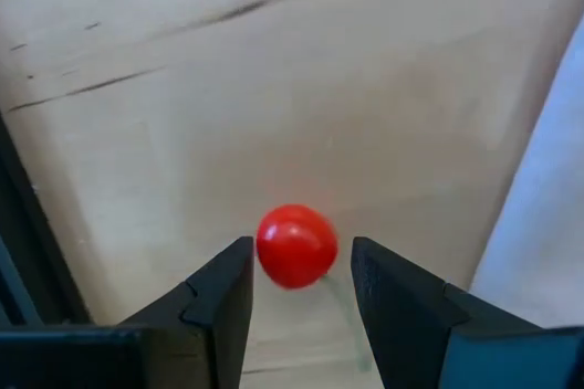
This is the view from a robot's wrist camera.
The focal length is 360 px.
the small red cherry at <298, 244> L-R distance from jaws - 0.004 m to the left
